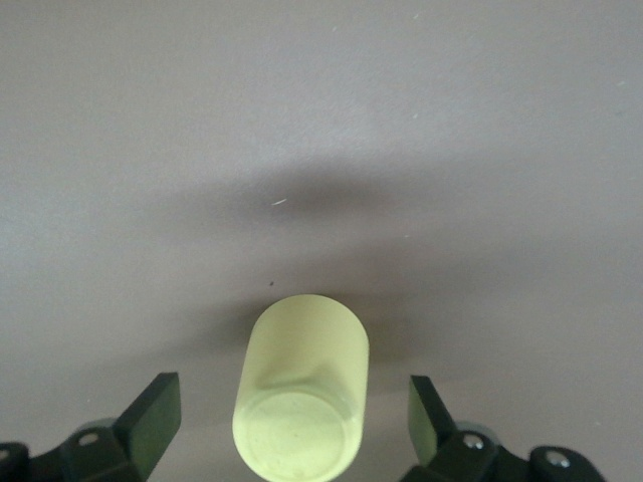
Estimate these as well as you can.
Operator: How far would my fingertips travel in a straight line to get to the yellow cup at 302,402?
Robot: about 0.4 in
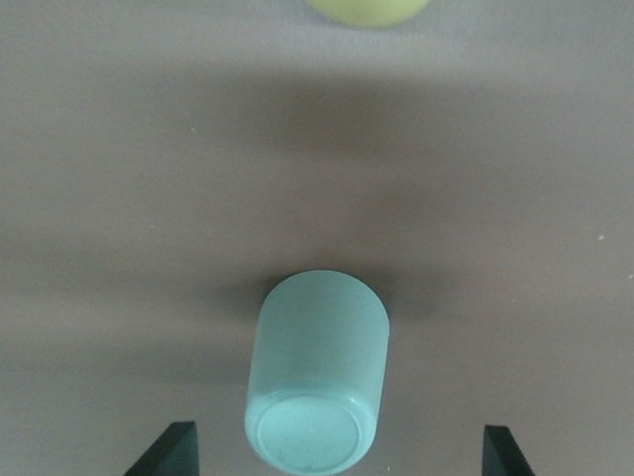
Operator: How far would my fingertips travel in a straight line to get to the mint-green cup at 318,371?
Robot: about 1.6 in
